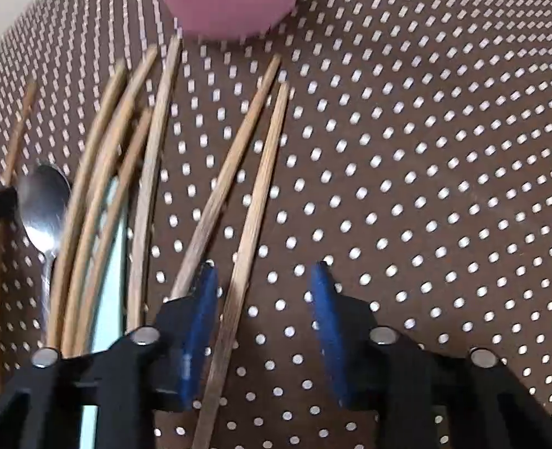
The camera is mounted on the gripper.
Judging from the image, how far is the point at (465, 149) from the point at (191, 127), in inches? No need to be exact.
About 5 inches
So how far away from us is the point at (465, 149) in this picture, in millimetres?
About 141 millimetres
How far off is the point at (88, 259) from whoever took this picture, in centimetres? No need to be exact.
About 14 centimetres
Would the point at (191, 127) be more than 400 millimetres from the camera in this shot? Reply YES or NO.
NO
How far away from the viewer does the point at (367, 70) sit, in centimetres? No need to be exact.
About 16 centimetres
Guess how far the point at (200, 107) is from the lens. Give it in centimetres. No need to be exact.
About 16 centimetres
